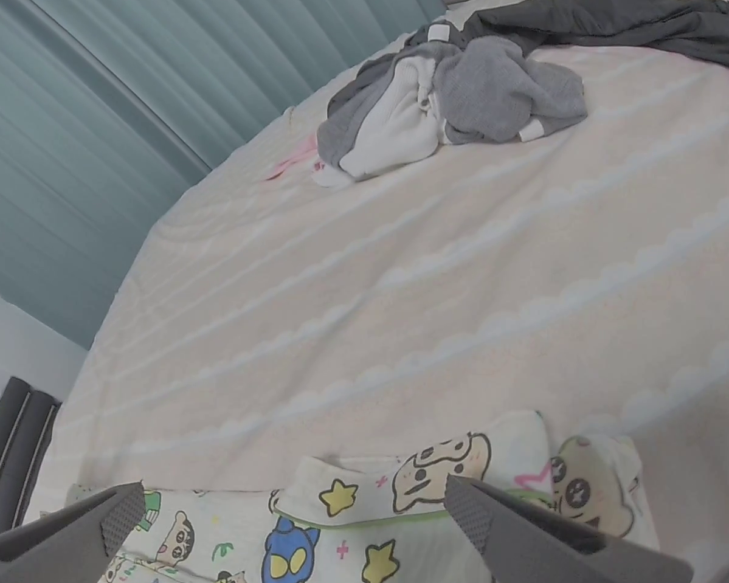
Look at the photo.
(1) camera to the spot at pixel [456, 244] distance pls
A. 25.1 cm B. 100.6 cm C. 201.6 cm D. 50.3 cm
Solution: A
(2) Looking at this photo, what's the depth of the spot at pixel [367, 421]?
A. 19.3 cm B. 8.9 cm
Solution: A
(3) I wonder if the spot at pixel [328, 163] is further away from the camera than the spot at pixel [154, 109].
A. No B. Yes
Solution: A
(4) Which sits in front relative to the camera, the spot at pixel [354, 377] or the spot at pixel [464, 569]?
A. the spot at pixel [464, 569] B. the spot at pixel [354, 377]
Solution: A
(5) Please give distance of the spot at pixel [149, 193] from the spot at pixel [464, 569].
A. 1464.2 cm B. 349.5 cm C. 715.4 cm D. 170.7 cm
Solution: D
(6) What's the camera depth reading for the spot at pixel [149, 193]?
A. 83.9 cm B. 128.2 cm
Solution: B
(7) Please give distance of the spot at pixel [154, 109] from the spot at pixel [354, 377].
A. 88.5 cm B. 148.2 cm C. 52.8 cm D. 248.4 cm
Solution: B
